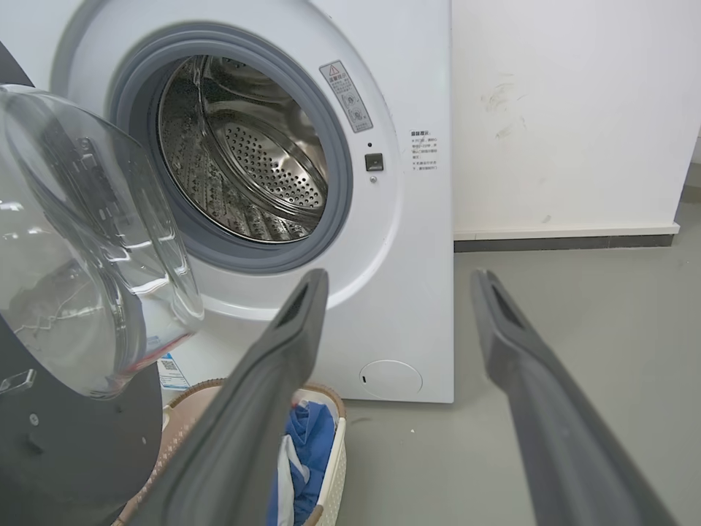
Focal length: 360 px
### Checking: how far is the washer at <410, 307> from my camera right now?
54.9 centimetres.

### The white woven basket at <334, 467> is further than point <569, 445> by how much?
41.5 centimetres.

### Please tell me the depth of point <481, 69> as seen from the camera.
86.6 centimetres.

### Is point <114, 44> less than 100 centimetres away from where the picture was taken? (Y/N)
Y.

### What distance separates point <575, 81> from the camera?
82.4 centimetres.

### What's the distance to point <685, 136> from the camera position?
82.3 centimetres.

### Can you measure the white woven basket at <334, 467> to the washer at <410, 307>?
24.0 centimetres.

